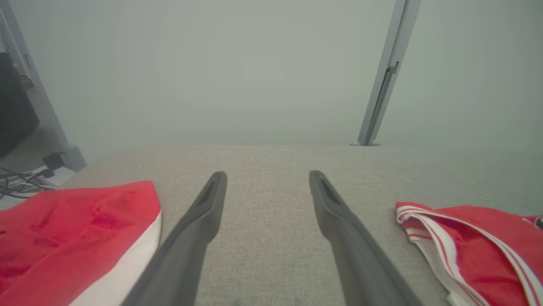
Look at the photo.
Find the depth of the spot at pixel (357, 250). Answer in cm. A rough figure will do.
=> 6 centimetres
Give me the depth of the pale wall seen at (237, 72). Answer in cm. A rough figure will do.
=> 58 centimetres
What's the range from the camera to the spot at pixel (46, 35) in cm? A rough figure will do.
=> 48 centimetres
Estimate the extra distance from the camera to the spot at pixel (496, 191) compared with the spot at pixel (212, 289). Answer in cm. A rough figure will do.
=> 12 centimetres
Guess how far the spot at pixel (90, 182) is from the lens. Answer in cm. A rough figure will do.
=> 30 centimetres
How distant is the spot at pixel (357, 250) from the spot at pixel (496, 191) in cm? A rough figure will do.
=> 39 centimetres
